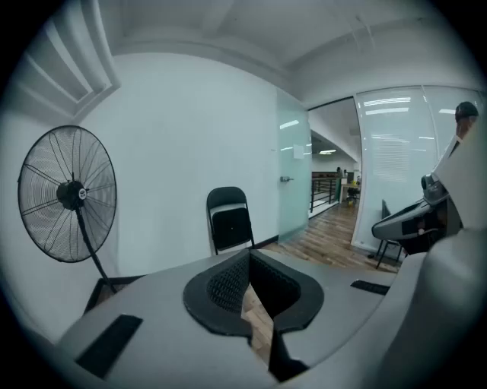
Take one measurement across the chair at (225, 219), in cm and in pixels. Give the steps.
True size ≈ 43.7 cm
Edge pixels: (208, 222), (248, 217)
Apparent size = √((248 - 208)² + (222 - 217)²) = 40 px
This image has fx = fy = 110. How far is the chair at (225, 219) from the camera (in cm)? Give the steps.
Depth = focal length · true size / apparent size = 110 · 43.7 / 40 = 120.2 cm
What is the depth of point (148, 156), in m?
0.800
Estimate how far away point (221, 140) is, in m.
1.122
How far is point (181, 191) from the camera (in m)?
0.999
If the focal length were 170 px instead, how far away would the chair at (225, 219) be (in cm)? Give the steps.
Depth = focal length · true size / apparent size = 170 · 43.7 / 40 = 185.7 cm
